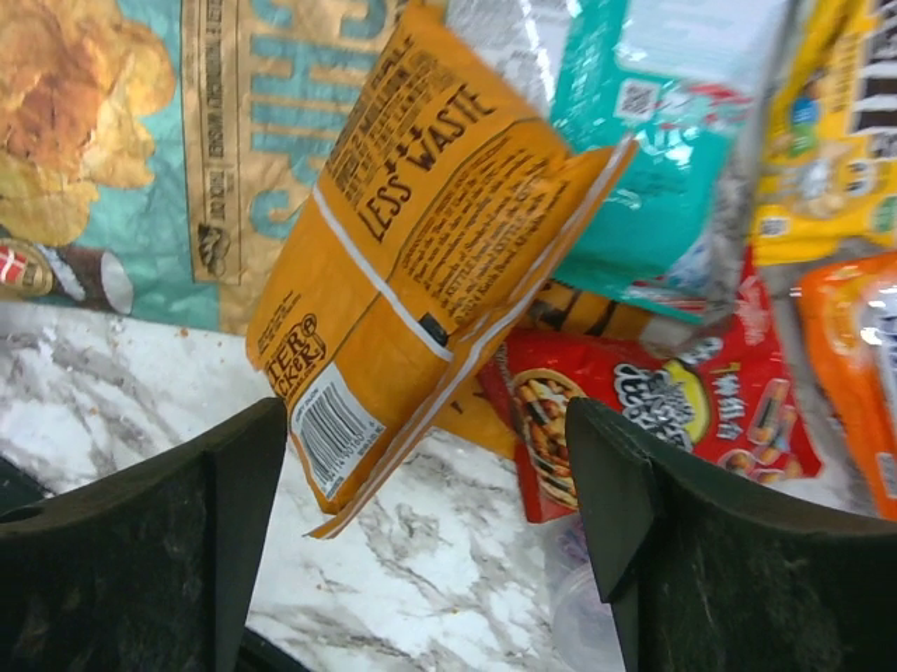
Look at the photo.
[INFO] the teal packet at (670, 73) distance along gripper axis: 4.4 inches
[INFO] the red chip bag at (718, 399) side relative to gripper (left/right): Right
[INFO] side offset from the gripper to the orange chip bag at (450, 202): Right: 0.3 inches
[INFO] the teal packet at (670, 73) lateral offset from jaws: Right: 3.4 inches
[INFO] the orange chip bag at (450, 202) along-axis offset from the gripper tips: 2.4 inches
[INFO] measured depth of the red chip bag at (718, 399): 8.1 inches
